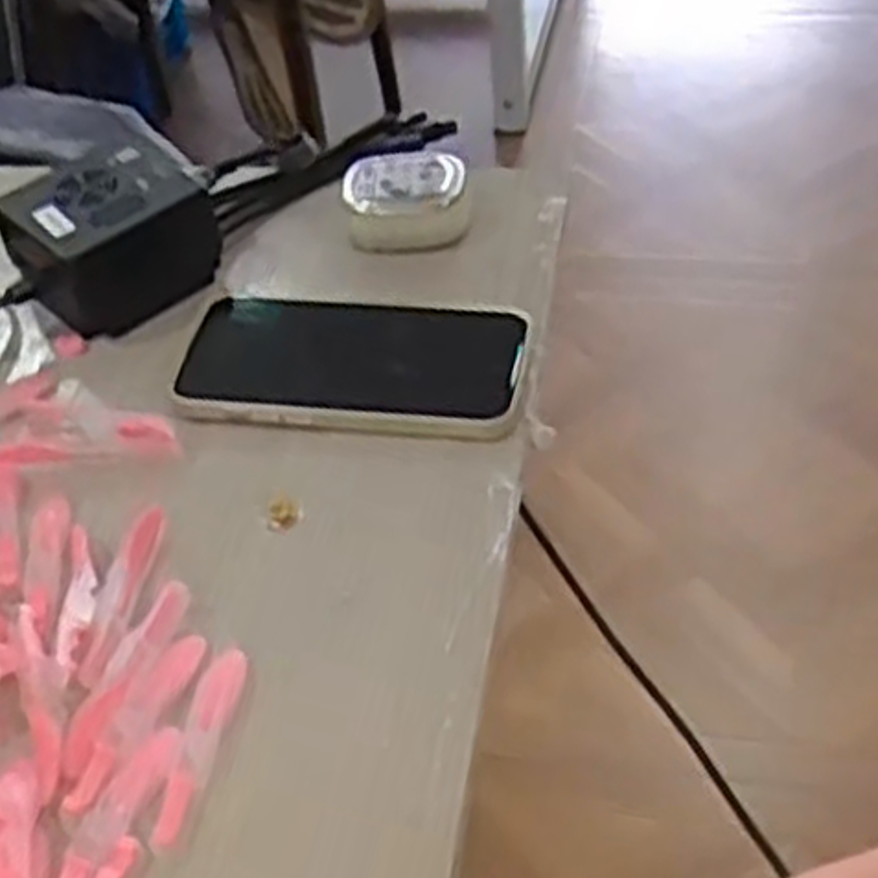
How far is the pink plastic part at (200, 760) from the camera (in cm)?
43.5
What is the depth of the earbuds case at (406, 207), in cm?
61.7
